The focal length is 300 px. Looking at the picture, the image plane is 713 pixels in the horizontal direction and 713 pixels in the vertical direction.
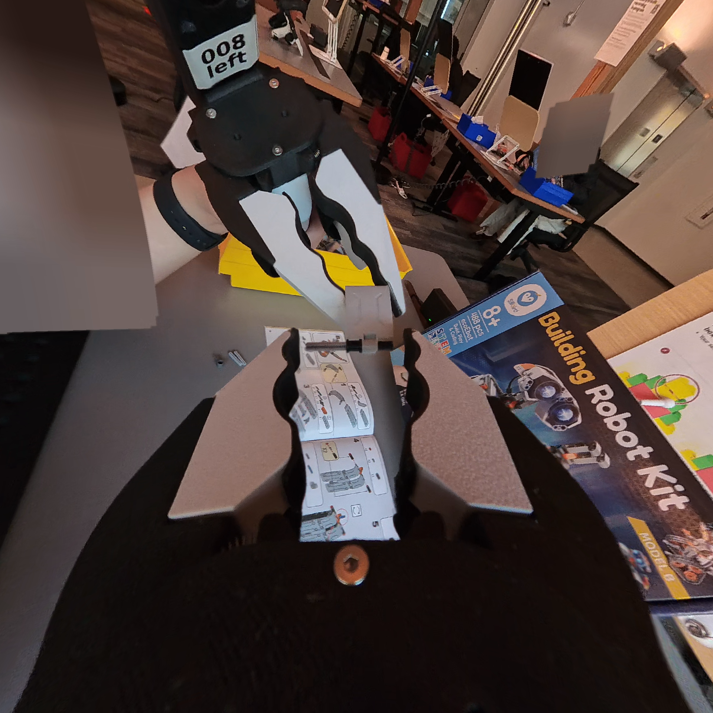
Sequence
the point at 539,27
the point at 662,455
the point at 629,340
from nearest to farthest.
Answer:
the point at 662,455 → the point at 629,340 → the point at 539,27

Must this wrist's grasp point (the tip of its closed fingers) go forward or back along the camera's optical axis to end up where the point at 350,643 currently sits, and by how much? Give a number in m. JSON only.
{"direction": "back", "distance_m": 0.111}

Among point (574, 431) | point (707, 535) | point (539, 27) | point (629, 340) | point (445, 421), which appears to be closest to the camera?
point (445, 421)

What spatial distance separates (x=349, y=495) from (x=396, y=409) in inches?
5.80

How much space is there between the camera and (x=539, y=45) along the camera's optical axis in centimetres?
498.3

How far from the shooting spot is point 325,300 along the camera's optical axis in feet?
0.548

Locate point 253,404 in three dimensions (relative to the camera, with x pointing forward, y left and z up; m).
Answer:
(0.089, 0.031, -0.014)

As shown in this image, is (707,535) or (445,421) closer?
(445,421)

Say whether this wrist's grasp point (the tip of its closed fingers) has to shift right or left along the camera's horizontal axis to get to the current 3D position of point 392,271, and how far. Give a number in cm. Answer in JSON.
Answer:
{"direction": "right", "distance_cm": 2.2}

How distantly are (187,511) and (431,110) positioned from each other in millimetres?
3533

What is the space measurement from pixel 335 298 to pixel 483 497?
4.90 inches

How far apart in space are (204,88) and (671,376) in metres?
0.453

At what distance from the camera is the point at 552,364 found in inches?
12.13

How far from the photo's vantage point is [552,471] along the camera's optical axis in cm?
7.0

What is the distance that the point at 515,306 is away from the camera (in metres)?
0.365

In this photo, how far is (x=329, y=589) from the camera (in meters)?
0.047

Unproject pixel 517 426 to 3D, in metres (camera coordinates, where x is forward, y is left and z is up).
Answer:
(0.082, -0.044, -0.019)

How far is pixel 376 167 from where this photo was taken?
3.029 meters

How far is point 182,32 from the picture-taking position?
5.05 inches

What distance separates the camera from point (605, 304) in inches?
135.98

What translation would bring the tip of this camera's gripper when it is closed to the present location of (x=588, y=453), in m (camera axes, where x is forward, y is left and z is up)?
(0.104, -0.201, -0.097)

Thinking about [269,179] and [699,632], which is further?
[699,632]

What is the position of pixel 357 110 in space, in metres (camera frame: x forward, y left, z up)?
(4.560, -0.020, 3.745)

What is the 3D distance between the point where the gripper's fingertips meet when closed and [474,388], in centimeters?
7.4

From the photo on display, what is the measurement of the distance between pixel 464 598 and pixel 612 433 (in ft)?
0.950
